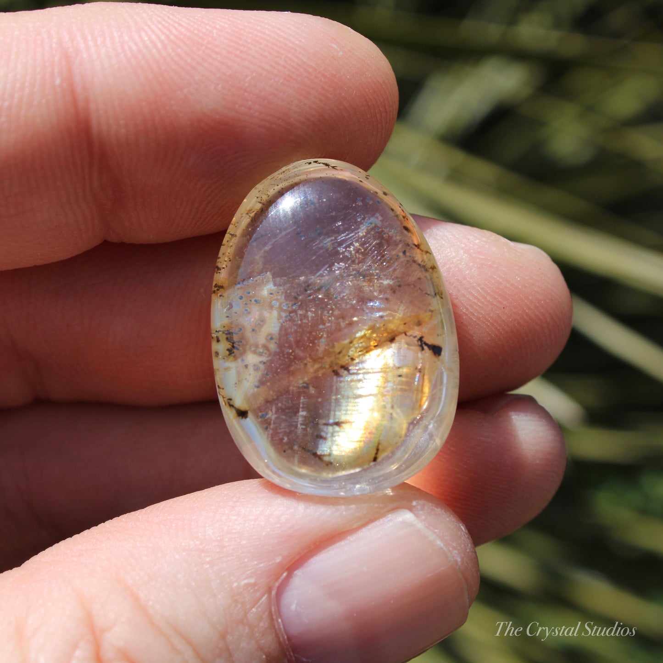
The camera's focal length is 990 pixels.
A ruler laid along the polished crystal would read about 1.2 inches.
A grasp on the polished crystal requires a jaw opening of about 0.9 inches.
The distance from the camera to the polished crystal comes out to 3.6 inches.
